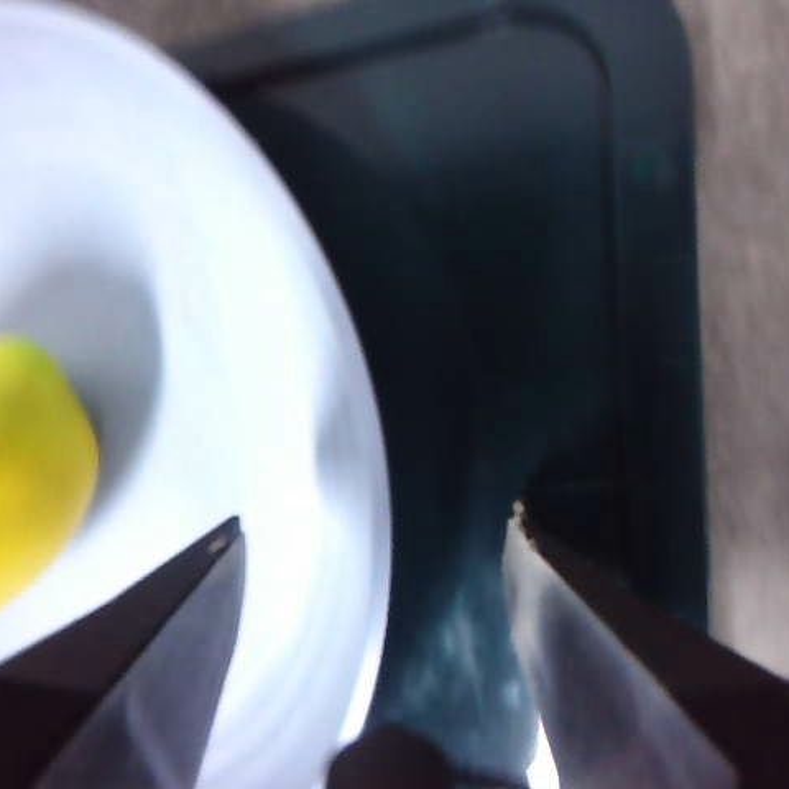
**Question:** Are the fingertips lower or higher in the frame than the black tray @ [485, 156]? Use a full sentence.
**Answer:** The fingertips are lower in the frame.

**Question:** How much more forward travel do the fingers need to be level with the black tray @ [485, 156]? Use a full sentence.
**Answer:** Moving straight along its axis, the tool tip reaches the level of the black tray @ [485, 156] after 1.2 inches.

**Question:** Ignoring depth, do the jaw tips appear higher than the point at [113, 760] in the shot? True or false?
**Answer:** True.

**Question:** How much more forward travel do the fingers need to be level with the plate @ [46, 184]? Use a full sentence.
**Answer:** Moving straight along its axis, the tool tip reaches the level of the plate @ [46, 184] after 2.5 inches.

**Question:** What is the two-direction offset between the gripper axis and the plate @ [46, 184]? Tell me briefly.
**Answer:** You'd move 2.9 inches to the left and 2.2 inches up.

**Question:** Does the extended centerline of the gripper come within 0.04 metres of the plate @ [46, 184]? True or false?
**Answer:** false

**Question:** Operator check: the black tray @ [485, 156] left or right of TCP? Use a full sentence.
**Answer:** The side of the gripper that the black tray @ [485, 156] is on is the right.

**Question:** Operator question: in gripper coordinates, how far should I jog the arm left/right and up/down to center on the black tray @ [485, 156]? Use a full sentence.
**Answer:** It's 0.7 inches to the right and 2.5 inches up in the gripper's frame.

